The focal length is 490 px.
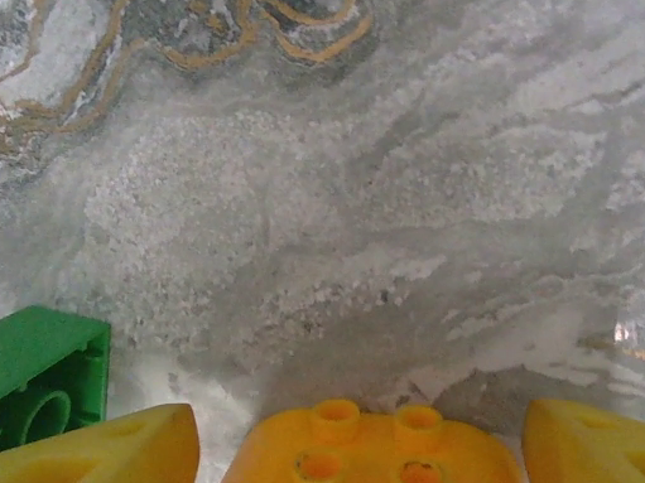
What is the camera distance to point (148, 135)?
98mm

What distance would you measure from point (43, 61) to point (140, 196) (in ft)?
0.103

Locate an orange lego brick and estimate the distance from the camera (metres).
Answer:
[367, 479], 0.080 metres

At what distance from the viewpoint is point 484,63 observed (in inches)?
3.29

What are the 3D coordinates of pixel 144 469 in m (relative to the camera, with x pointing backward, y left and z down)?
(-0.073, 0.026, 0.033)

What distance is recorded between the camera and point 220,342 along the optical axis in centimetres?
10.5

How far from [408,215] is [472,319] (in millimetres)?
24

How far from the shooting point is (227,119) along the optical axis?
0.094m

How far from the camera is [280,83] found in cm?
9.1

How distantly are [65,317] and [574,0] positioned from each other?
0.380 feet

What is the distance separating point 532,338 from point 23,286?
0.353ft

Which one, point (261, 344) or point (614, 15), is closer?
point (614, 15)

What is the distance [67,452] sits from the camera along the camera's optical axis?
0.074 metres

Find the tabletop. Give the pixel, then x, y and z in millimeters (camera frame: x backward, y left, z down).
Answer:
(393, 188), at (-91, -13, -10)

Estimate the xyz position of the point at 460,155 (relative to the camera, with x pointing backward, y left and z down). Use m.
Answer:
(-0.088, -0.025, -0.016)

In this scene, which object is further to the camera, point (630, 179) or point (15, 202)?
point (15, 202)

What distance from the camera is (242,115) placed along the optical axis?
9.4 cm

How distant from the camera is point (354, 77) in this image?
88 millimetres

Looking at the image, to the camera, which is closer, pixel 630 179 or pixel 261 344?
pixel 630 179
